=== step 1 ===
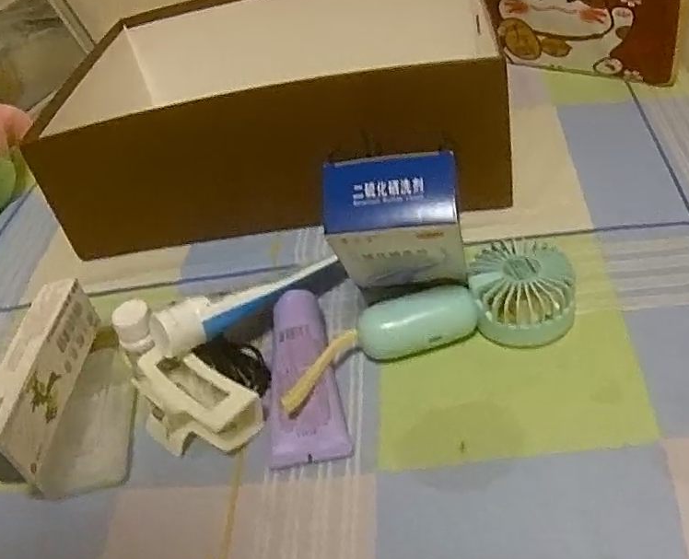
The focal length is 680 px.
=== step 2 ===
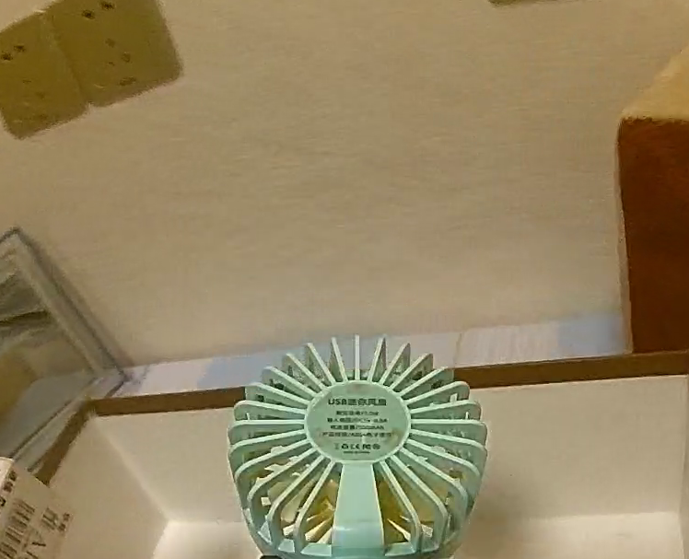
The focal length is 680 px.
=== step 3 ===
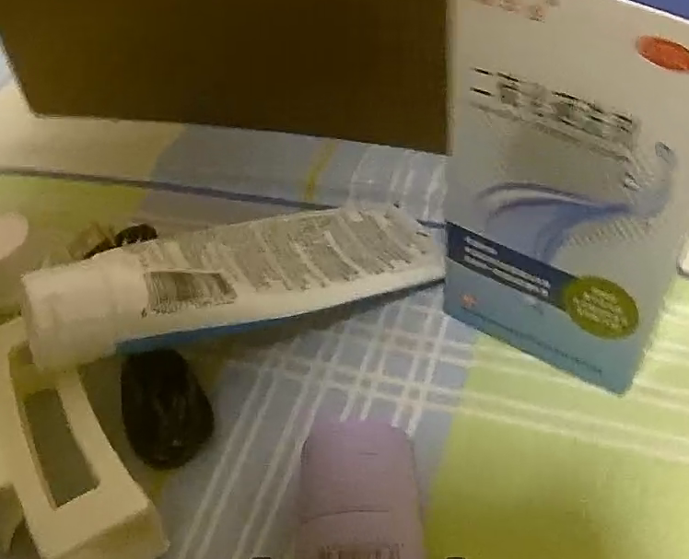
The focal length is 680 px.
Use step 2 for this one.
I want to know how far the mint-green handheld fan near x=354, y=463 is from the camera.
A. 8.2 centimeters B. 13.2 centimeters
B. 13.2 centimeters
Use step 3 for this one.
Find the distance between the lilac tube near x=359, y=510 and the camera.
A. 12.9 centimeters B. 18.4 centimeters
A. 12.9 centimeters
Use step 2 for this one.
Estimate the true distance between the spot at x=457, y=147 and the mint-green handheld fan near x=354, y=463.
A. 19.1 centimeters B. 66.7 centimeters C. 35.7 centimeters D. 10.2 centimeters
C. 35.7 centimeters
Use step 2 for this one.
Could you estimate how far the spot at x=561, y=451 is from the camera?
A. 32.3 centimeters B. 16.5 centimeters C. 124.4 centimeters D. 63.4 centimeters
A. 32.3 centimeters
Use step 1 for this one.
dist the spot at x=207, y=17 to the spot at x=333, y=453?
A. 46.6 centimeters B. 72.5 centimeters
A. 46.6 centimeters
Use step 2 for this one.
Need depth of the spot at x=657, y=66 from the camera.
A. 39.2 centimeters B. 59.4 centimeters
A. 39.2 centimeters
